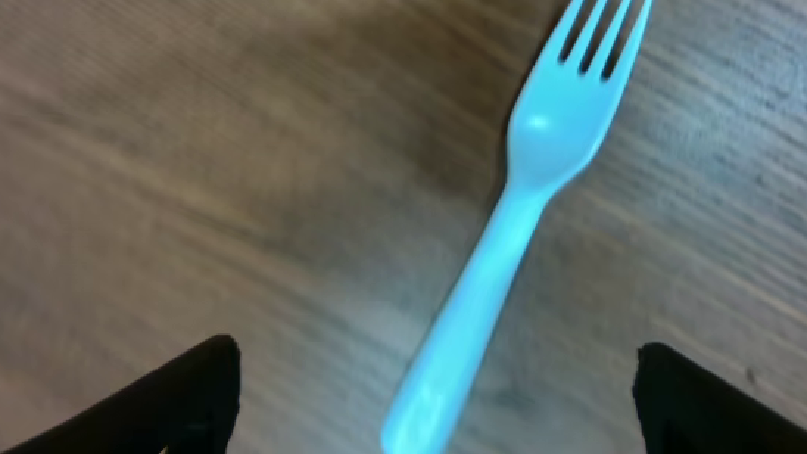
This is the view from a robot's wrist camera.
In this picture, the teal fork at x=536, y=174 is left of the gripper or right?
Right
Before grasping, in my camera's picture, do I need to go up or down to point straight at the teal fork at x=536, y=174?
Up
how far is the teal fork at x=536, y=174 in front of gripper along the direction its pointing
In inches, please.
1.9 in
